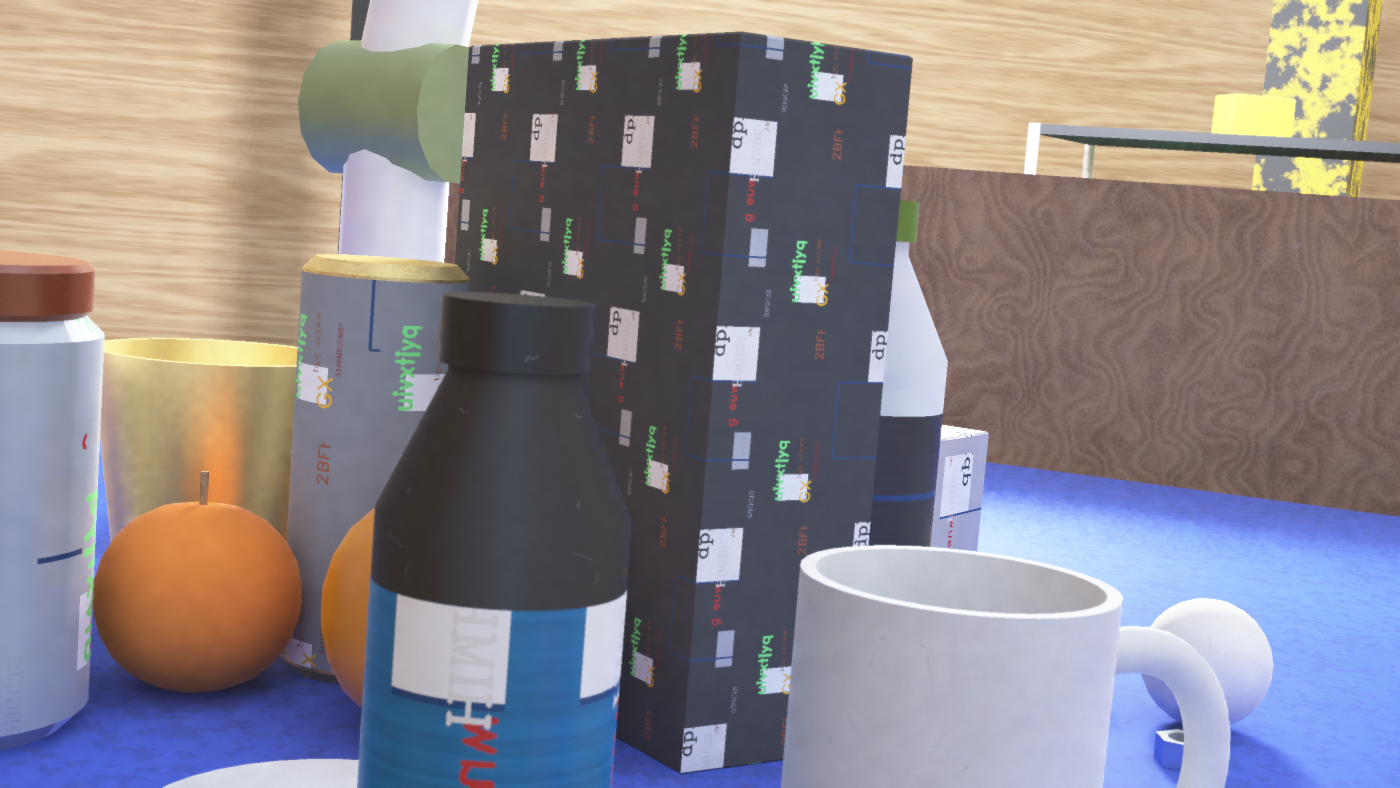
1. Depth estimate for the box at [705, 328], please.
The camera is 0.498 metres from the box at [705, 328].
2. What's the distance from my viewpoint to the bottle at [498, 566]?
Around 0.334 metres.
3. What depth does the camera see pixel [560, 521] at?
Somewhere near 0.337 metres.
